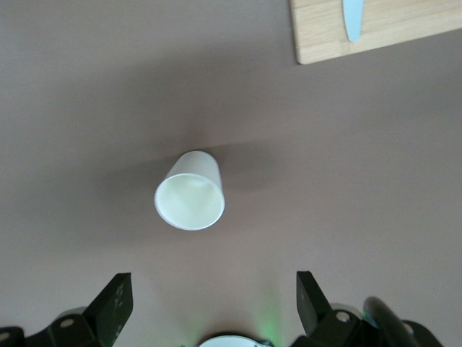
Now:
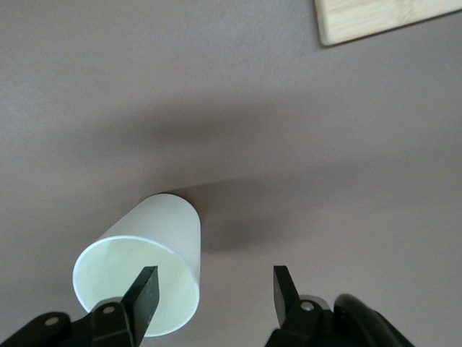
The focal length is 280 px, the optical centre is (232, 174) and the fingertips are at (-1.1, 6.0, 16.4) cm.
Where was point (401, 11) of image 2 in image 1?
[343, 49]
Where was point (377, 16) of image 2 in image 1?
[329, 50]
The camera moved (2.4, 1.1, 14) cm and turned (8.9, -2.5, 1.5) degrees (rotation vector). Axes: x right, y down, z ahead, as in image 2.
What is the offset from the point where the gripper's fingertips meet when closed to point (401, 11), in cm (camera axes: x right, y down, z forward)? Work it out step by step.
Same point in image 1: (343, 49)
Lens distortion: small
With the camera's turn undone = (343, 49) rotated by (-8.9, 2.5, -1.5) degrees = (348, 94)
Parallax in y = 94 − 11 = 83 px
Pixels from centre = 94 − 174 = -80 px
Depth = (focal length × move down − pixels from centre × move ahead) ÷ parallax = (280 × 1.1 − (-80) × 14) ÷ 83 = (308 − (-1120)) ÷ 83 = 1428 ÷ 83 = 17.2 cm
Right of the camera = (x − centre x) × depth ÷ focal length = (401 − 232) × 17.2 ÷ 280 = 10.4 cm
Down from the camera = (y − centre y) × depth ÷ focal length = (11 − 174) × 17.2 ÷ 280 = -10.0 cm
Offset = (right, down, depth) − fingertips = (10.4, -10.0, 17.2) − (-1.1, 6.0, 16.4) = (11.5, -16.0, 0.8) cm
Between the fingers? no
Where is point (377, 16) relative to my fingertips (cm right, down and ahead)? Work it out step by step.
Same point in image 1: (329, 50)
Lens distortion: small
With the camera's turn undone = (329, 50) rotated by (-8.9, 2.5, -1.5) degrees = (335, 95)
Parallax in y = 95 − 16 = 79 px
Pixels from centre = 95 − 174 = -79 px
Depth = (focal length × move down − pixels from centre × move ahead) ÷ parallax = (280 × 1.1 − (-79) × 14) ÷ 79 = (308 − (-1106)) ÷ 79 = 1414 ÷ 79 = 17.9 cm
Right of the camera ≈ 9.4 cm
Down from the camera ≈ -10.2 cm
Offset = (right, down, depth) − fingertips = (9.4, -10.2, 17.9) − (-1.1, 6.0, 16.4) = (10.5, -16.2, 1.5) cm
Between the fingers? no
